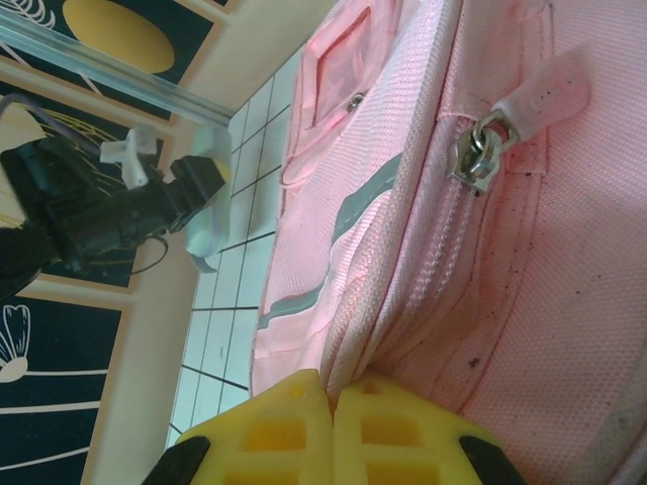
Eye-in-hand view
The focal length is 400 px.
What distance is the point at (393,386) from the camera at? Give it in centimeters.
8.1 centimeters.

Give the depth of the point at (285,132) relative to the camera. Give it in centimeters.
57.8 centimeters.

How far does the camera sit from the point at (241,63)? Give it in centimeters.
71.5 centimeters.

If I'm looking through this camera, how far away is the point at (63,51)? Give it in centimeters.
70.9 centimeters.

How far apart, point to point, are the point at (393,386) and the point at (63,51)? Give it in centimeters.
87.8 centimeters.

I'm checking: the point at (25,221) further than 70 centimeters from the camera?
Nope.

